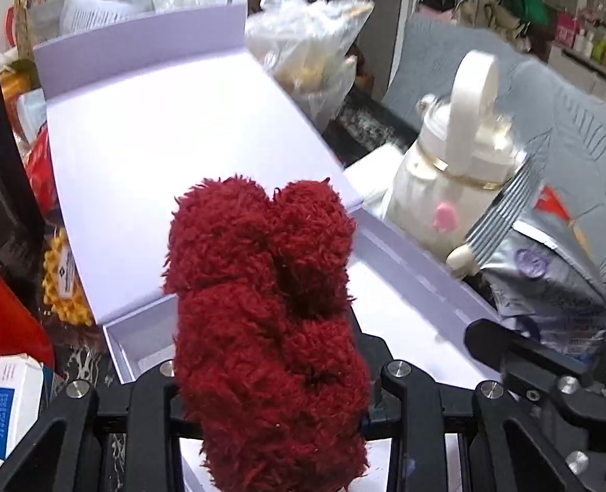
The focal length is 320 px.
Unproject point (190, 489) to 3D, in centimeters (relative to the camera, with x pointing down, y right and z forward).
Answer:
(13.4, -5.7, 12.9)

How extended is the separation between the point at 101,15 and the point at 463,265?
46.7cm

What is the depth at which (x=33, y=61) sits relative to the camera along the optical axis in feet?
0.898

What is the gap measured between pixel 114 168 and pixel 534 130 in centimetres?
55.8

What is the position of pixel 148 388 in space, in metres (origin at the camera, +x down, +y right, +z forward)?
(0.037, -0.038, 0.069)

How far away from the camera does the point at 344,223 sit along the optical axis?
84 millimetres

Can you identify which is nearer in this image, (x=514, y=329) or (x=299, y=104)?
(x=514, y=329)

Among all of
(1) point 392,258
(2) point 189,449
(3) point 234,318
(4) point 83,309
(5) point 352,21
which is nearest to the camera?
(3) point 234,318

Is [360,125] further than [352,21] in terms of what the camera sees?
Yes

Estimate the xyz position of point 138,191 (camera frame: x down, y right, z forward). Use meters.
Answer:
(-0.038, -0.117, 0.204)

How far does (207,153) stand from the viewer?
234mm

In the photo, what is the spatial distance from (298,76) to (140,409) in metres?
0.368

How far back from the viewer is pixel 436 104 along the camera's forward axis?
0.209 m

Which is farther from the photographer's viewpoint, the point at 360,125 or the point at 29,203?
the point at 360,125

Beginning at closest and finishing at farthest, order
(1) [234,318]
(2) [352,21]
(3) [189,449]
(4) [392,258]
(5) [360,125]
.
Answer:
(1) [234,318], (3) [189,449], (4) [392,258], (2) [352,21], (5) [360,125]

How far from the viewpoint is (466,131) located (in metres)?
0.169

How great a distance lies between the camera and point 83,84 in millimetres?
218

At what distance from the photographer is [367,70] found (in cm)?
208.7

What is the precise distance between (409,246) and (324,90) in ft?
0.814

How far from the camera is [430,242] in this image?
225 mm

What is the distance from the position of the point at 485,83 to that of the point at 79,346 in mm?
344

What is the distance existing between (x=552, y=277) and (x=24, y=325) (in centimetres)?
29.0

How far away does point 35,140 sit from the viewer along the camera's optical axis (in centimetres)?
26.8
